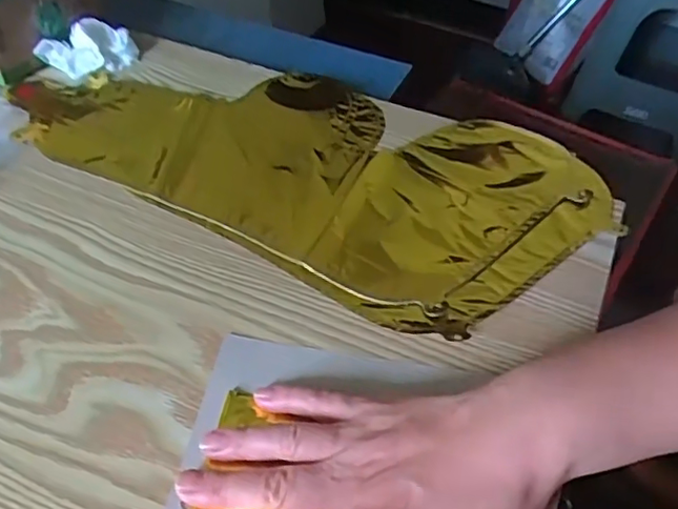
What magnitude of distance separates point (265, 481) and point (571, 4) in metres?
1.995

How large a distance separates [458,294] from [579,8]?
186.1 centimetres

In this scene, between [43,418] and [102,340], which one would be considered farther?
[102,340]

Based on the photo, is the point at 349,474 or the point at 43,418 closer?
the point at 349,474

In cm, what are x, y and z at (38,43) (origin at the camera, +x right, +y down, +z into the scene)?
(-26.1, -18.3, 53.3)

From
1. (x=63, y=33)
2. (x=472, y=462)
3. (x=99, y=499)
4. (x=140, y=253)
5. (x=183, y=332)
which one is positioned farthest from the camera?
(x=63, y=33)

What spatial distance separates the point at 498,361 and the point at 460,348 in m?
0.022

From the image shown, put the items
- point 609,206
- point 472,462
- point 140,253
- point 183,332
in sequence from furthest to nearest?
point 609,206 > point 140,253 > point 183,332 > point 472,462

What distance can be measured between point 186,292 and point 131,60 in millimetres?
284

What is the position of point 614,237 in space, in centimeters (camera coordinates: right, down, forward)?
(18.8, -1.2, 42.1)

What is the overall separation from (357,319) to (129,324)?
0.445ft

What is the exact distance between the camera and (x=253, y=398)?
0.328 metres

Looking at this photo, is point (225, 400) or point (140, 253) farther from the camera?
point (140, 253)

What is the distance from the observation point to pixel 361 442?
29.0 centimetres

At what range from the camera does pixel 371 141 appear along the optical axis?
0.488 metres

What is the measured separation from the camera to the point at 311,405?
0.315 metres

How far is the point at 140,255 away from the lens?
401mm

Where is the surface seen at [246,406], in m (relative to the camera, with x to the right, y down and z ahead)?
(-0.049, 0.081, 0.327)

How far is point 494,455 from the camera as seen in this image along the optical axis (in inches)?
10.42

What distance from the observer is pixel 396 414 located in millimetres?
295

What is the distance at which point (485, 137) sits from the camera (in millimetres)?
488

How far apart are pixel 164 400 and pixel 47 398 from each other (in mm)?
63

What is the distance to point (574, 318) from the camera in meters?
0.373
